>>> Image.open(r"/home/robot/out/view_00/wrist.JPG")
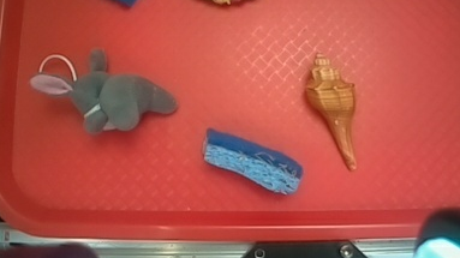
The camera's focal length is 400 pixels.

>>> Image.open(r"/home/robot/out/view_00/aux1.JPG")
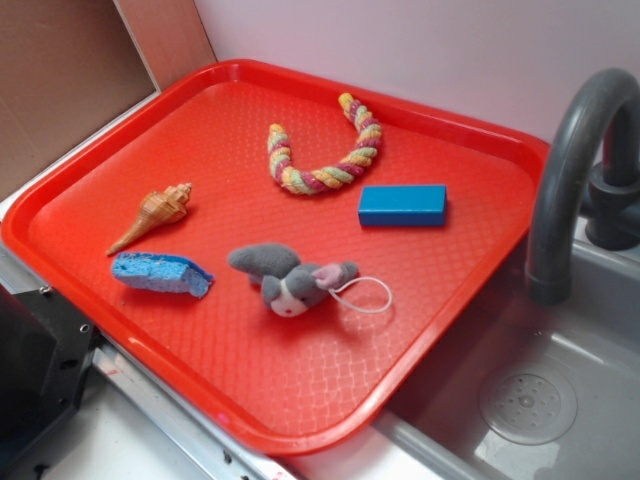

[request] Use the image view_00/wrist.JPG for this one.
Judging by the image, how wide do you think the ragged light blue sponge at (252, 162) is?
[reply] Around 0.024 m
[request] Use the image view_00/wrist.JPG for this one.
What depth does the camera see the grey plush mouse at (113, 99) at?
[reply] Around 0.260 m
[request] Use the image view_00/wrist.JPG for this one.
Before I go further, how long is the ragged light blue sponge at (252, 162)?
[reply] Around 0.070 m
